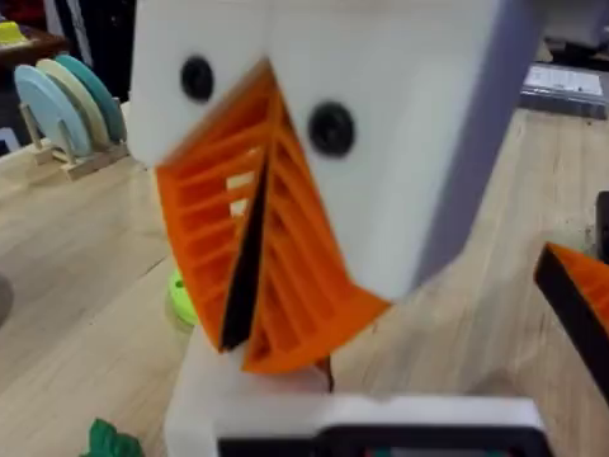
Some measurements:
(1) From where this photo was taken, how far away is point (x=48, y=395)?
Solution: That's 32.8 cm.
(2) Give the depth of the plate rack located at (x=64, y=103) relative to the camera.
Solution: Somewhere near 52.8 cm.
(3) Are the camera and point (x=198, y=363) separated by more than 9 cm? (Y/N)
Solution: Y
